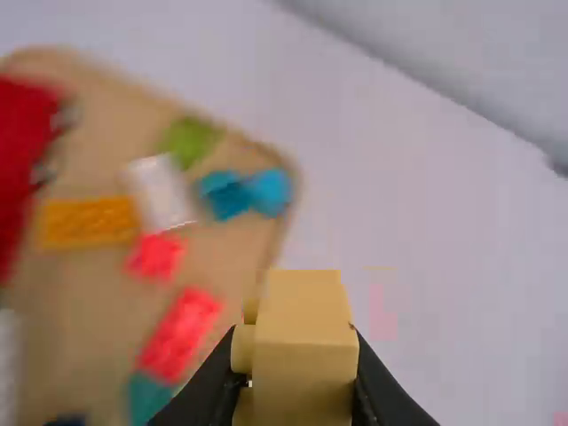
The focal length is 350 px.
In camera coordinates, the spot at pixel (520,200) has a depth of 16.9 in.
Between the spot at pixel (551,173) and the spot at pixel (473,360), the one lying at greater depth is the spot at pixel (551,173).
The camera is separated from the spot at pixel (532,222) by 16.7 in.
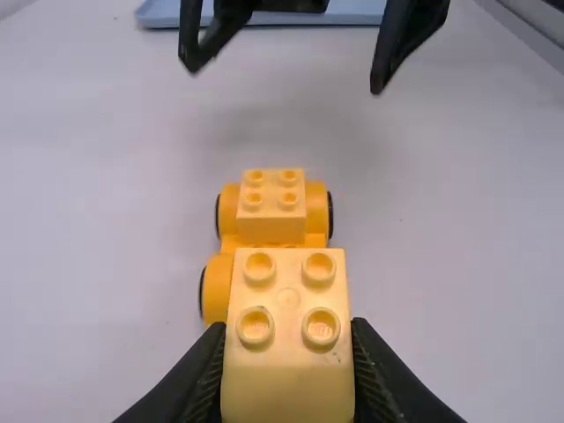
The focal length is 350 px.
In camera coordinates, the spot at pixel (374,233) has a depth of 7.8 in.
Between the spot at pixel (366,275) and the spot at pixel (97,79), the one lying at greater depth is the spot at pixel (97,79).
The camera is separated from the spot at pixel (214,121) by 11.2 in.
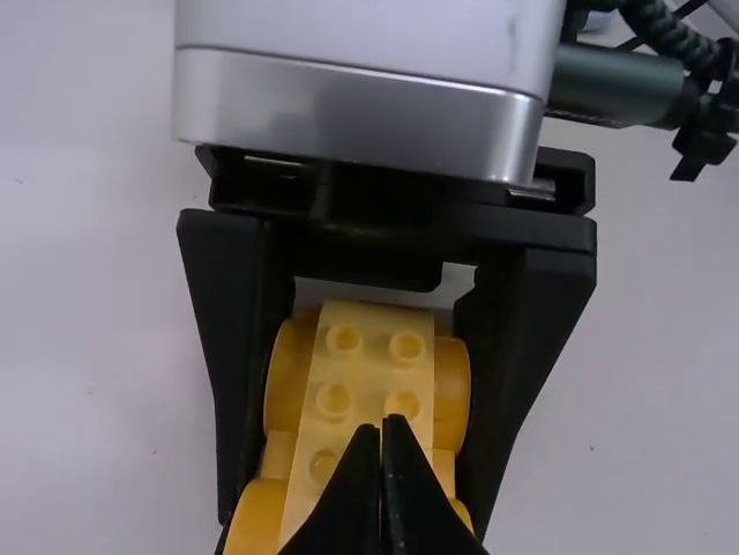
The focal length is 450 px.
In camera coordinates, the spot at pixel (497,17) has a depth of 2.6 in.
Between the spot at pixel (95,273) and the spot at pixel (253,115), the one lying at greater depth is the spot at pixel (95,273).
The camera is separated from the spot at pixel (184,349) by 6.0 in.
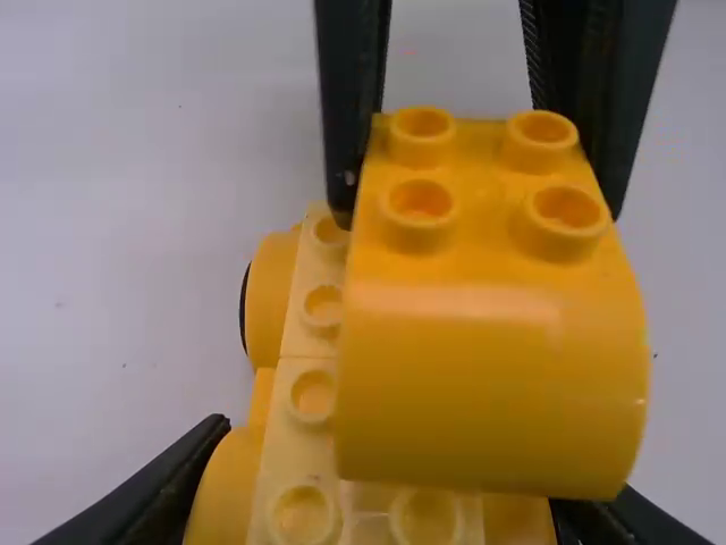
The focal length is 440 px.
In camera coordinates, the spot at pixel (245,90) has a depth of 7.1 in.
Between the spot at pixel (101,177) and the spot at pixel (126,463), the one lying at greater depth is the spot at pixel (101,177).
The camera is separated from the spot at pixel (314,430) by 2.5 in.
